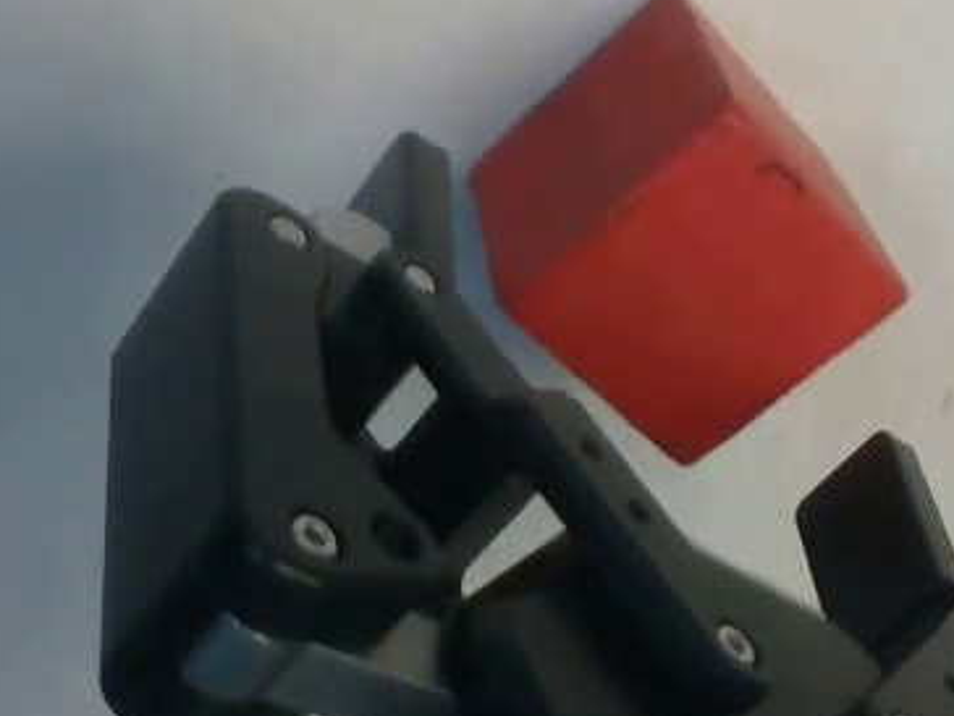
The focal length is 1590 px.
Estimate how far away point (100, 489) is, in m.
0.330
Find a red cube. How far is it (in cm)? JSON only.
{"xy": [685, 224], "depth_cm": 24.8}
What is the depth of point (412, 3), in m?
0.273
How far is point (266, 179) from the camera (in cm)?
29.1
